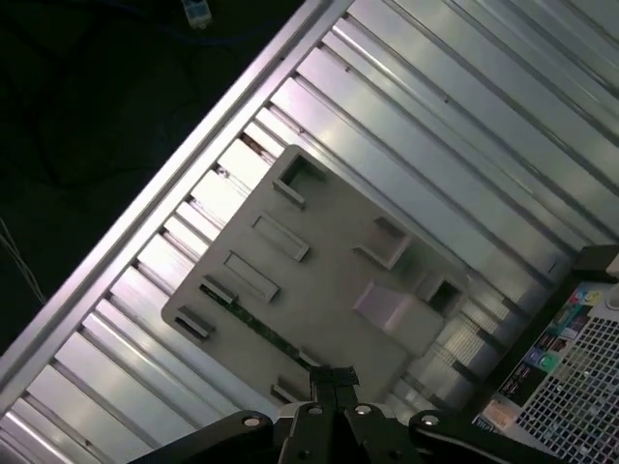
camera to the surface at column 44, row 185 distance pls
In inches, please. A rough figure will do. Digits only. 46
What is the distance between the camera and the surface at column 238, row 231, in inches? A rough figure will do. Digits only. 14
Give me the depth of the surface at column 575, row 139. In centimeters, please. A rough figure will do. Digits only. 38
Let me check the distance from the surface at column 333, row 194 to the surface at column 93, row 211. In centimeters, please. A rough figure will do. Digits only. 106
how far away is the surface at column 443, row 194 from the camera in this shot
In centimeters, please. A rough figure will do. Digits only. 38
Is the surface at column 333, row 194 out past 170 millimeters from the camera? Yes.
